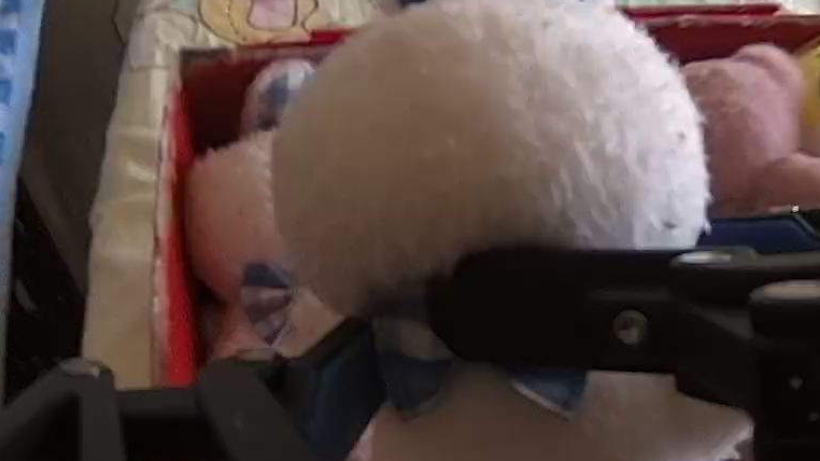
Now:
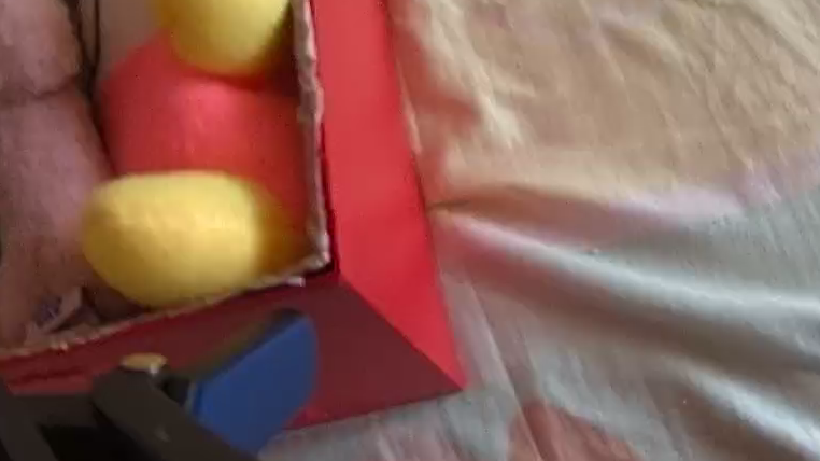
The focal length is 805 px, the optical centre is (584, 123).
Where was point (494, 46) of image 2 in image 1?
out of view
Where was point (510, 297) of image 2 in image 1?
out of view
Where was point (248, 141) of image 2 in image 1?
out of view
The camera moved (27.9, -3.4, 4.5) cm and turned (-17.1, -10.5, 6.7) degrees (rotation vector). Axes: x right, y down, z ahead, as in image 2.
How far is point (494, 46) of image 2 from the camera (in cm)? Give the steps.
Same point in image 1: out of view, so can't triangulate
Depth: about 33.1 cm
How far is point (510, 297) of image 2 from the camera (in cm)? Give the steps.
Same point in image 1: out of view, so can't triangulate
Depth: about 28.0 cm
